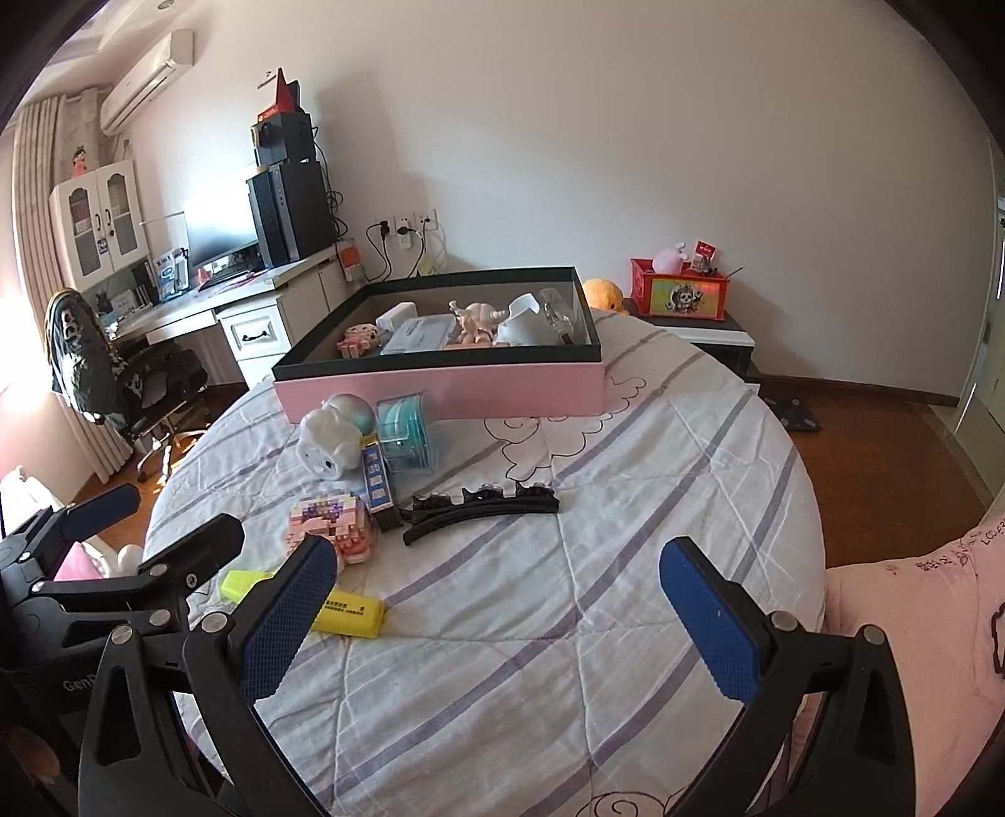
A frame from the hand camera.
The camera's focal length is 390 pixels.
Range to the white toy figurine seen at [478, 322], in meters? 0.381 m
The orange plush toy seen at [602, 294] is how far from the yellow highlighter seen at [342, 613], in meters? 1.164 m
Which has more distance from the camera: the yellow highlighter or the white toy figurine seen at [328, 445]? the white toy figurine
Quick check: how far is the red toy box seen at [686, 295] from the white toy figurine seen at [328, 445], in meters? 1.270 m
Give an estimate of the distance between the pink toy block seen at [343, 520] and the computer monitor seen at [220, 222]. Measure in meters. 1.763 m
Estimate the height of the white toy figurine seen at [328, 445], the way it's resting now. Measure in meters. 0.046 m
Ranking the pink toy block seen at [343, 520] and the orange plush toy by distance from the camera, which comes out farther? the orange plush toy
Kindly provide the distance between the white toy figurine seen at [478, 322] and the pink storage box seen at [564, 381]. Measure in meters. 0.143 m
